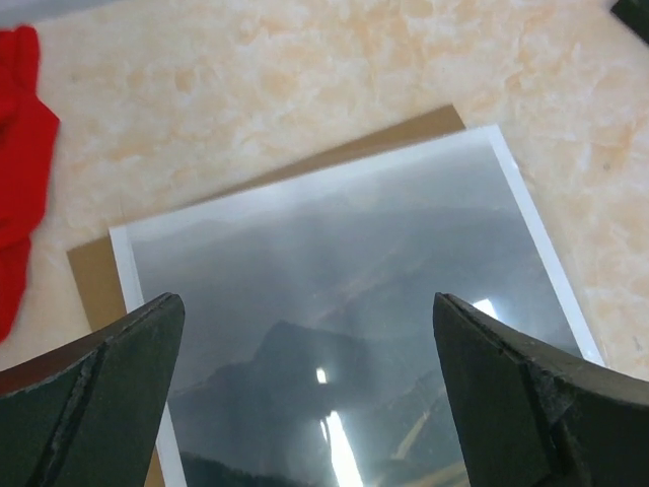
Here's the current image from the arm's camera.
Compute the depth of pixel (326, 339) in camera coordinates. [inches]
11.6 inches

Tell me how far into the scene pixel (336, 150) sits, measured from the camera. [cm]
33.0 centimetres

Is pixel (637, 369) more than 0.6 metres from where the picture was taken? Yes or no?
no

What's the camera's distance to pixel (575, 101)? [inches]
14.1 inches

